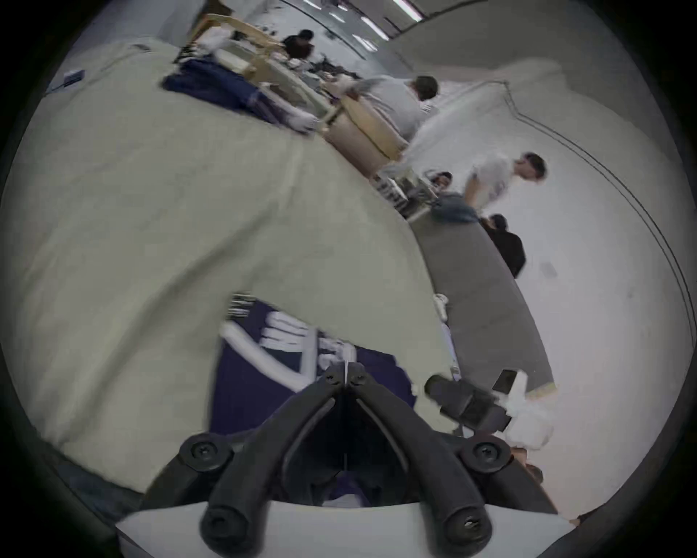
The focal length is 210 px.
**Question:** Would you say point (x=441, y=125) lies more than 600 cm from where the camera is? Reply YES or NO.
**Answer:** NO.

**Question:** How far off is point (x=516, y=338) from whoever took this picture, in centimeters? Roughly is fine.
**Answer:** 63

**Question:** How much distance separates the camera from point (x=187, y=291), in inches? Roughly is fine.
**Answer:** 7

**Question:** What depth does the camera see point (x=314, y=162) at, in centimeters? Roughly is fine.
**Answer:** 57

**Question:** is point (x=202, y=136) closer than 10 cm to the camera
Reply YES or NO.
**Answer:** NO.

